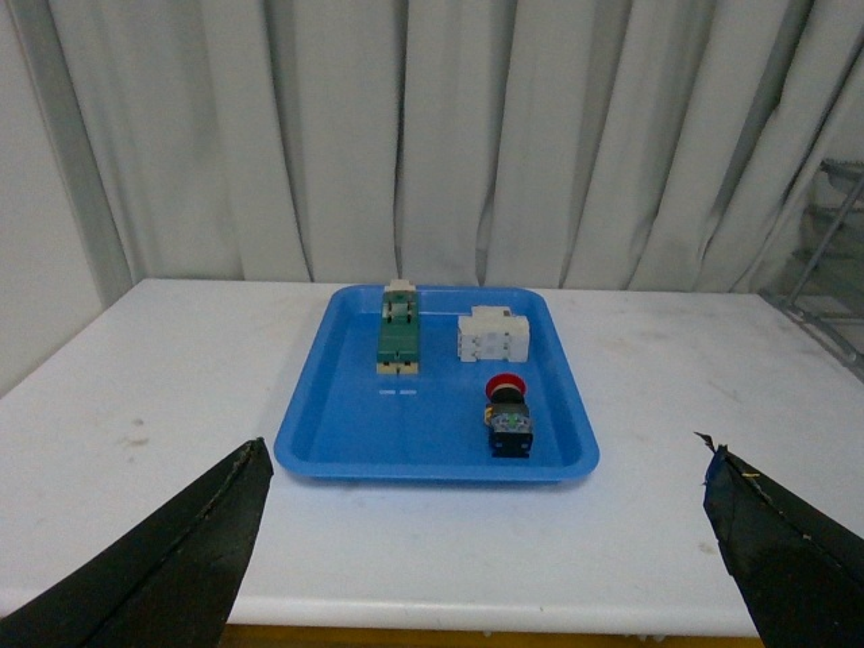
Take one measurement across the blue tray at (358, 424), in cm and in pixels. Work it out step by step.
True size ≈ 26.4 cm
Opposite edges: (298, 381), (575, 386)
Apparent size = sqrt((575 - 298)^2 + (386 - 381)^2) = 277 px
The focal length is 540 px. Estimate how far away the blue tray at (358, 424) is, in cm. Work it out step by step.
Distance = focal length * true size / apparent size = 540 * 26.4 / 277 = 51.5 cm
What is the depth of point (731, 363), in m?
0.608
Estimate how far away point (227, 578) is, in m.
0.085
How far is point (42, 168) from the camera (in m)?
0.594
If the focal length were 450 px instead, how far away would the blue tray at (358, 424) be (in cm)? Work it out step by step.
Distance = focal length * true size / apparent size = 450 * 26.4 / 277 = 42.9 cm
